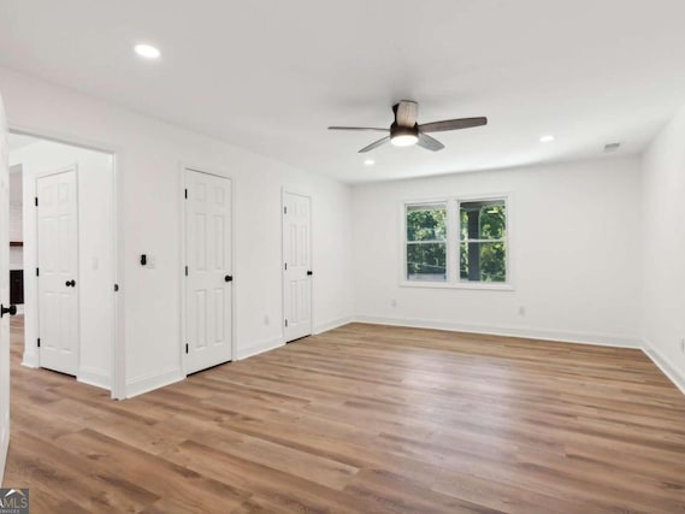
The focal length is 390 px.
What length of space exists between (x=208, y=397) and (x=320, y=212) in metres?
3.63

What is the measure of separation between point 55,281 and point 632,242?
7.05 metres

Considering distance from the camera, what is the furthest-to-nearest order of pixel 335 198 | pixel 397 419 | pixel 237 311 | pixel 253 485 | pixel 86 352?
pixel 335 198
pixel 237 311
pixel 86 352
pixel 397 419
pixel 253 485

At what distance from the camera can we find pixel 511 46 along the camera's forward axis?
244cm

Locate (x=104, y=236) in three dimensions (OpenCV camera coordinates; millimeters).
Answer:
(-2262, -195, 3634)

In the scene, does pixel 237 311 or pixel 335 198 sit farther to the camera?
pixel 335 198

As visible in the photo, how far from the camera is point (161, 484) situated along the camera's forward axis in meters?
2.10

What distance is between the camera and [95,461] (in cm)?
233

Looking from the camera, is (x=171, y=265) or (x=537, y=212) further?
(x=537, y=212)

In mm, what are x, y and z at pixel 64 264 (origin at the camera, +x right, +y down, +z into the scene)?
(-2901, 75, 3990)

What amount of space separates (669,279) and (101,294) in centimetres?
559

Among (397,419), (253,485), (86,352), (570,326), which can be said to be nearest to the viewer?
(253,485)

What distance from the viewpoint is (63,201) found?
13.1 feet

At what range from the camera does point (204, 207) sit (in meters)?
4.18

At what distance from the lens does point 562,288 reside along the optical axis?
18.4 ft

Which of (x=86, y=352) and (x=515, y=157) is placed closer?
(x=86, y=352)

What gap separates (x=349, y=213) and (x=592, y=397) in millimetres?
4804

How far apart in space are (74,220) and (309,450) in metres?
3.30

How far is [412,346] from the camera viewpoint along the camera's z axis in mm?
5319

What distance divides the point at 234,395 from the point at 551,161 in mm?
5157

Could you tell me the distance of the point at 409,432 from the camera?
2.72 m

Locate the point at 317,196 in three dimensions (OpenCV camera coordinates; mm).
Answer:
(-410, -971, 6225)

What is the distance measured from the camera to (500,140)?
442cm
